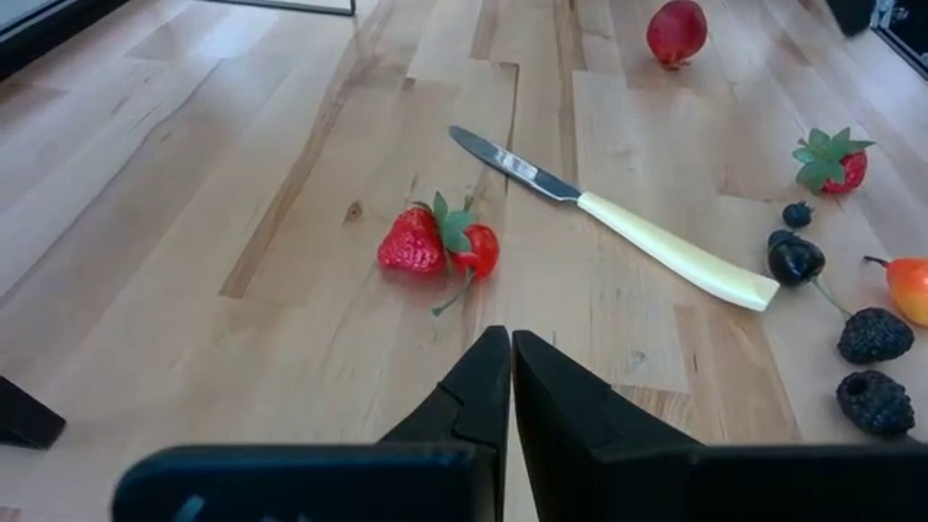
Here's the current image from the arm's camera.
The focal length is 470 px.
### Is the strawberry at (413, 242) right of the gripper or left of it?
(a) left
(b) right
a

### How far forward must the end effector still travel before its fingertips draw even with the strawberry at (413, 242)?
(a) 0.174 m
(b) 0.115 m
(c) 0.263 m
b

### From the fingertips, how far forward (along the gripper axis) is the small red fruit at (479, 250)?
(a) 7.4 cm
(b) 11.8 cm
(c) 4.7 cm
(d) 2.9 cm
b

